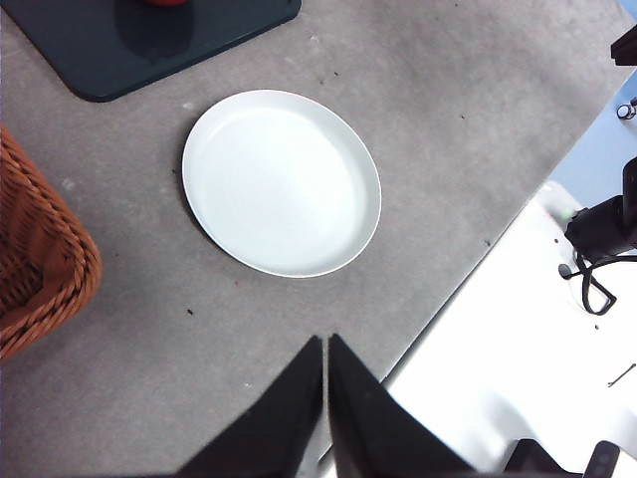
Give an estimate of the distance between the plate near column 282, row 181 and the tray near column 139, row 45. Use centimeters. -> It comes to 17.7 centimeters.
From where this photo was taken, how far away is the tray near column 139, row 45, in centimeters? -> 41.3 centimeters from the camera.
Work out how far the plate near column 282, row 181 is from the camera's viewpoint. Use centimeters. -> It's roughly 42.4 centimeters from the lens.
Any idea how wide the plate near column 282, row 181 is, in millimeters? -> About 190 millimeters.
